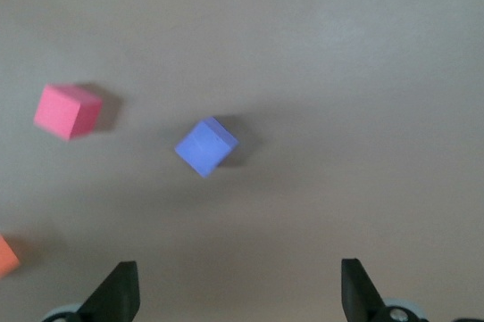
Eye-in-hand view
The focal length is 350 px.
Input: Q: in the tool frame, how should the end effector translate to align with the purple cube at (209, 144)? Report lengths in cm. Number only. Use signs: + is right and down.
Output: (-6.2, -1.6)
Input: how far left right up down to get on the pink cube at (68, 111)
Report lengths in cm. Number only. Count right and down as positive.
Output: (-26.5, -6.1)
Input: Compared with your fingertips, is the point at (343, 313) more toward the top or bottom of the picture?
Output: bottom
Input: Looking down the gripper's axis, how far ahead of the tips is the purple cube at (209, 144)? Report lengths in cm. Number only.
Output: 32.0
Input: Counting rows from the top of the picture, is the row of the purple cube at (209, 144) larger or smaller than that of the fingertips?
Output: smaller
